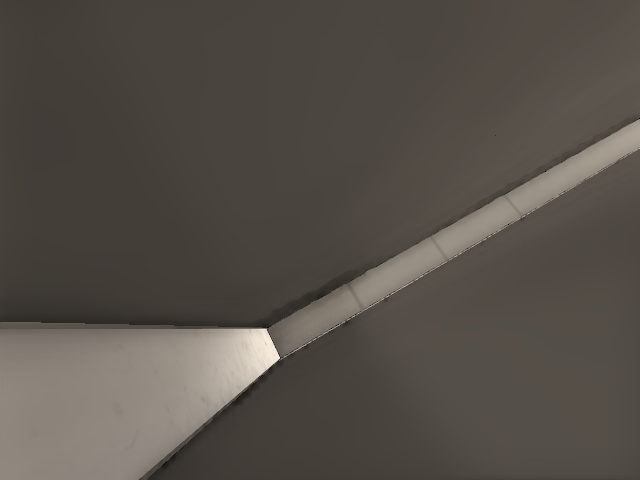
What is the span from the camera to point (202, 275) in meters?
0.244

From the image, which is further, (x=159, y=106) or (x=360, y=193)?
(x=360, y=193)

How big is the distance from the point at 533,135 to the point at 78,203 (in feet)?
1.875

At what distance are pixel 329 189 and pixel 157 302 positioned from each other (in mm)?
185

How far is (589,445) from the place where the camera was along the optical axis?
37 mm

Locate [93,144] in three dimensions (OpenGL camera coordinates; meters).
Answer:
(-0.077, 0.033, -0.092)

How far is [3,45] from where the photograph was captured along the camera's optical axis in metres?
0.062

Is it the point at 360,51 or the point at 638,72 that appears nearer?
the point at 360,51

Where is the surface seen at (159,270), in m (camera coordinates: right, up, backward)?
(-0.115, -0.022, -0.194)

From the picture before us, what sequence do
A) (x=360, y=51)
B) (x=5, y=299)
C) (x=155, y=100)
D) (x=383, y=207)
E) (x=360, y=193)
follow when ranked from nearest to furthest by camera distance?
(x=155, y=100) → (x=360, y=51) → (x=5, y=299) → (x=360, y=193) → (x=383, y=207)

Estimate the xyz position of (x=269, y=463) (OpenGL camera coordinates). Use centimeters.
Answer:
(-1.7, -7.7, -9.3)

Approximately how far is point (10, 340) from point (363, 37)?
9.61 inches

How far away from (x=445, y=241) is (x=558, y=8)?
40.84 inches

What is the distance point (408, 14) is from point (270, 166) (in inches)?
3.64

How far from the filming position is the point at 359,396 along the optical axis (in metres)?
0.108

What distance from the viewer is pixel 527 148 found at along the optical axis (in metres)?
0.511

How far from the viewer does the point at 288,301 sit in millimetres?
681

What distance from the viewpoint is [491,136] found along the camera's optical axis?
323 millimetres

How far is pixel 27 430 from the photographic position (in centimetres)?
14.1

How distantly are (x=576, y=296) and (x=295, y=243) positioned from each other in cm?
24.1

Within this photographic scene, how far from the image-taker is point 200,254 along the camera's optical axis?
0.673 feet

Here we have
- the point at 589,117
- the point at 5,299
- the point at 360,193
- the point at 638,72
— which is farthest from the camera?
the point at 589,117

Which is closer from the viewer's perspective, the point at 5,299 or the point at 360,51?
the point at 360,51
